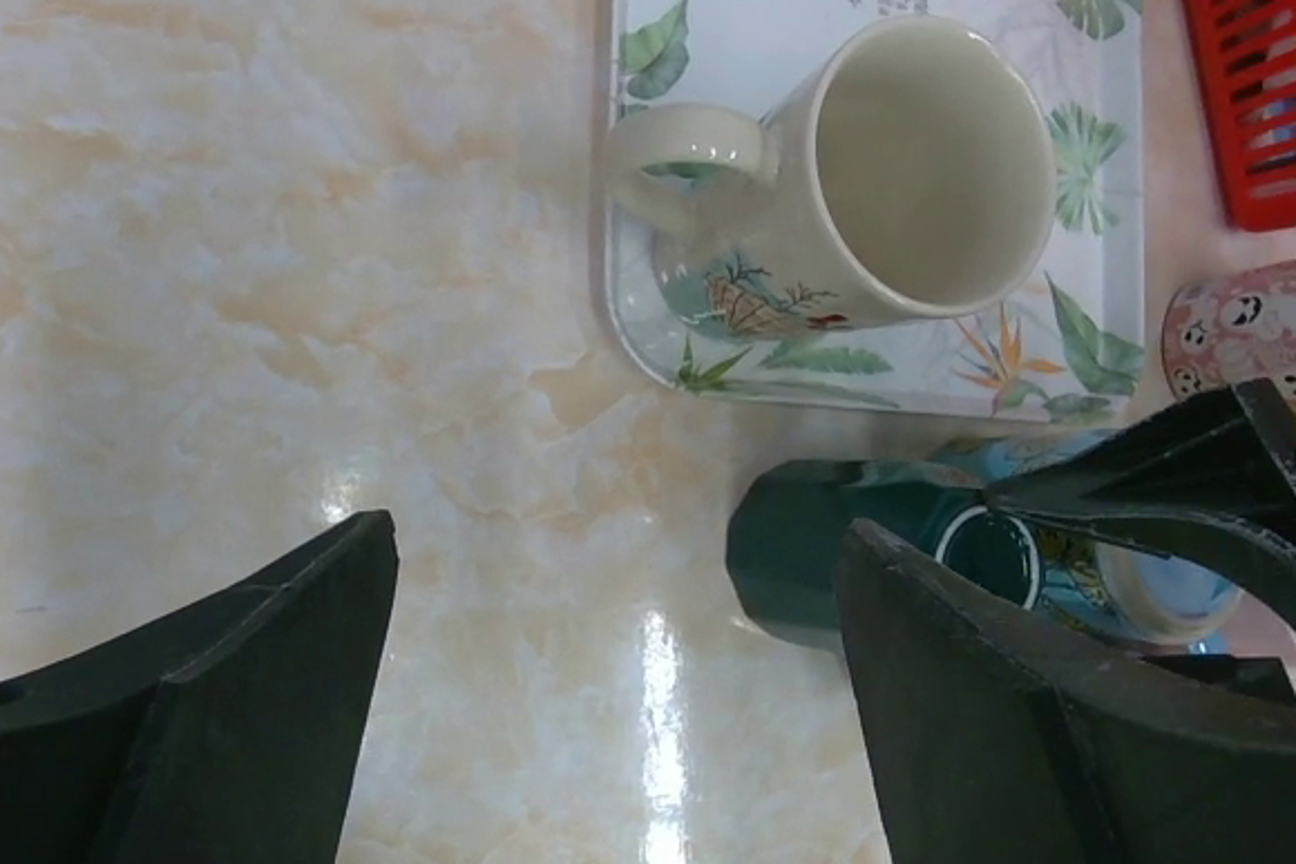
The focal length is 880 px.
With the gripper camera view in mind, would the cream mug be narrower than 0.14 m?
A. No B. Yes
B
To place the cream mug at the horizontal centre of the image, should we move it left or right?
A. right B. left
B
